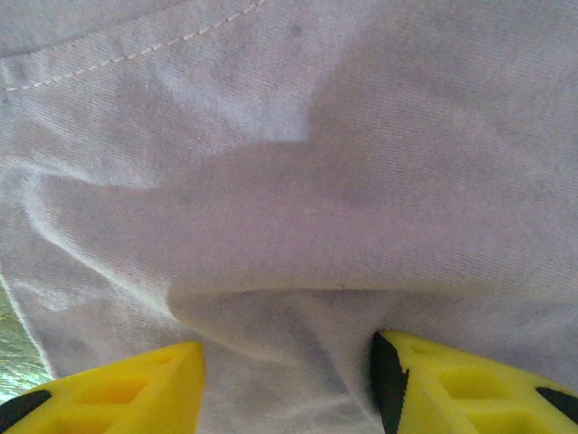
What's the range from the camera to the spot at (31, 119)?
Around 8.5 cm.
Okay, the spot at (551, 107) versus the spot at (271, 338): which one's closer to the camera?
The spot at (551, 107).
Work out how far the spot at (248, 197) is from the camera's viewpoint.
Around 8.3 cm.
